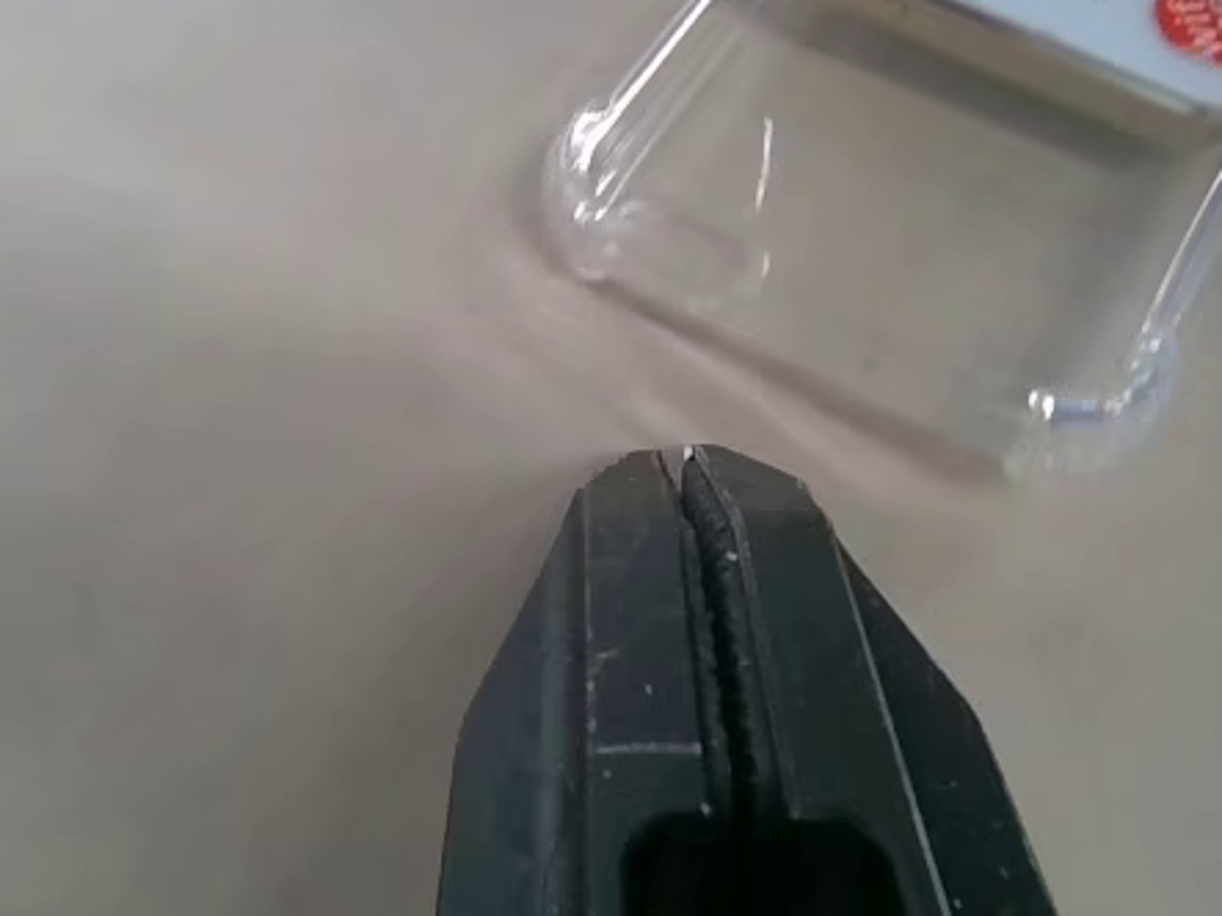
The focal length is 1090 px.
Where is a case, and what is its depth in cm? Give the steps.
Pixel: (950, 257)
Edge pixels: (604, 99), (1204, 278)
Apparent size = sqrt((1204 - 604)^2 + (278 - 99)^2) = 626 px
True size: about 6.7 cm
Depth = focal length * true size / apparent size = 1090 * 6.7 / 626 = 11.7 cm
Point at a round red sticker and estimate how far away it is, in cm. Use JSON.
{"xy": [1212, 28], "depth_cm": 10.9}
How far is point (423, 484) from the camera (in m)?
0.113
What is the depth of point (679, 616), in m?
0.069
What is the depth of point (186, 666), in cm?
9.9
